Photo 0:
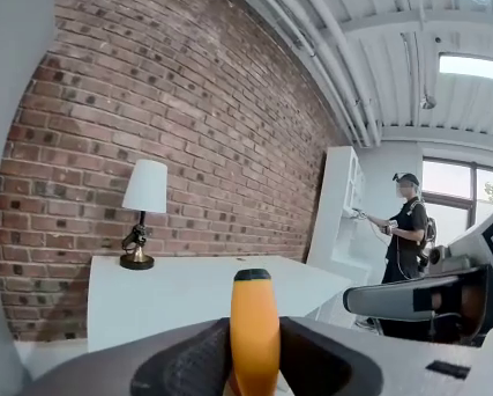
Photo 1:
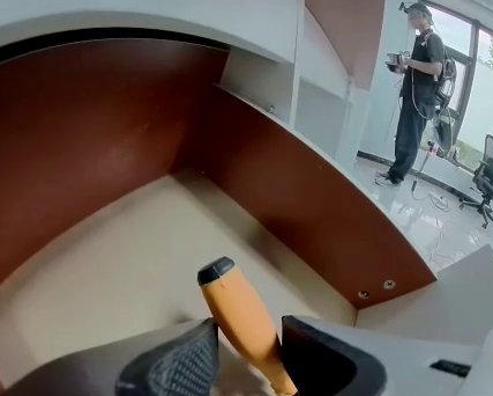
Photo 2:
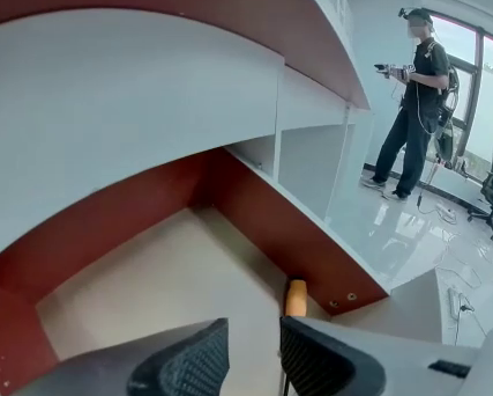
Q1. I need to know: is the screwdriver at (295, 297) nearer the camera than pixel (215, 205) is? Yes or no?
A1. Yes.

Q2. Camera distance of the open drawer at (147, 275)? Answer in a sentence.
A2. The open drawer at (147, 275) sits about 7.0 in away.

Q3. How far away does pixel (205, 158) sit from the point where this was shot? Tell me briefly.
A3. Roughly 9.4 in from the viewpoint.

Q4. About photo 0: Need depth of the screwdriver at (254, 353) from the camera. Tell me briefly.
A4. 2.9 in or so.

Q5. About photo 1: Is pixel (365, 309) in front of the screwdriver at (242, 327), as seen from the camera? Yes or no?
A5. No.

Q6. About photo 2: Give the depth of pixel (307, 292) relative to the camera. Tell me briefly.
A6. Roughly 8.4 in.

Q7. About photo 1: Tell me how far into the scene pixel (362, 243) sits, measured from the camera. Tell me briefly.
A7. Close to 5.3 in.

